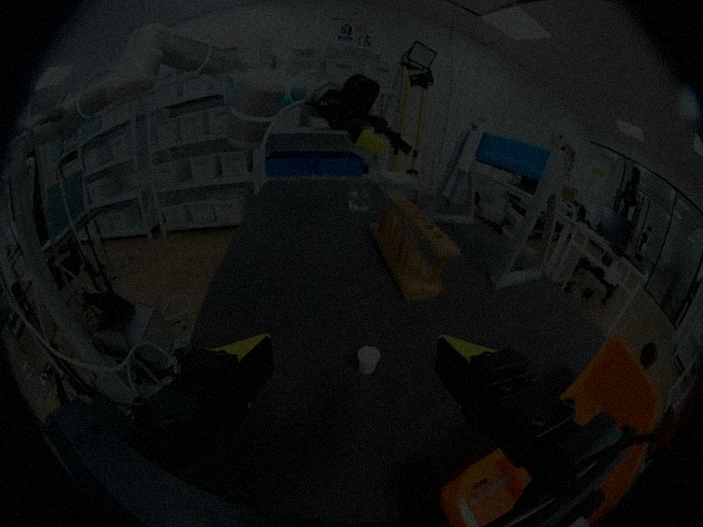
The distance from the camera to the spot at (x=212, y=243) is 71.9 inches.
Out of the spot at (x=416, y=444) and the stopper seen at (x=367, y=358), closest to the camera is the spot at (x=416, y=444).
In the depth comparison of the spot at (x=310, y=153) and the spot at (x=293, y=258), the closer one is the spot at (x=293, y=258).
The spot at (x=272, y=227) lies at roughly 19.3 inches from the camera.
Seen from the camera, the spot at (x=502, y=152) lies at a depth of 14.7 inches.
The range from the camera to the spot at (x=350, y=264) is 15.6 inches.
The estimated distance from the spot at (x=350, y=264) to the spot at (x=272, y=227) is 8.4 inches.
